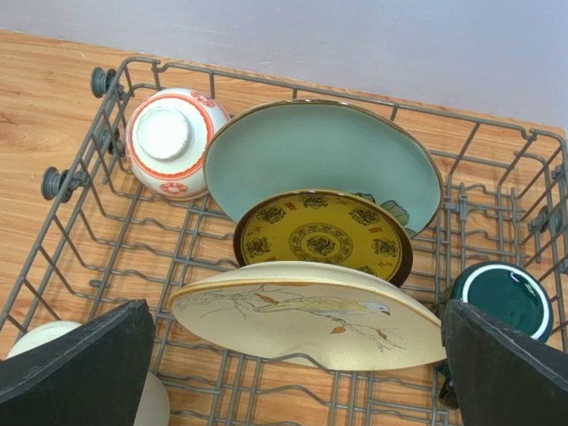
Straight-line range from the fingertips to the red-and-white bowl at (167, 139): 36.1 centimetres.
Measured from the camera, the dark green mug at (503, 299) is 39.5 centimetres away.
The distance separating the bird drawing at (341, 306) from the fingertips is 20.6 centimetres.
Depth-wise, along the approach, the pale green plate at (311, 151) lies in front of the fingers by 23.3 centimetres.
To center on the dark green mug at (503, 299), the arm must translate right.
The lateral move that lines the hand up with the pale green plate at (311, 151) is 0.9 centimetres to the right.
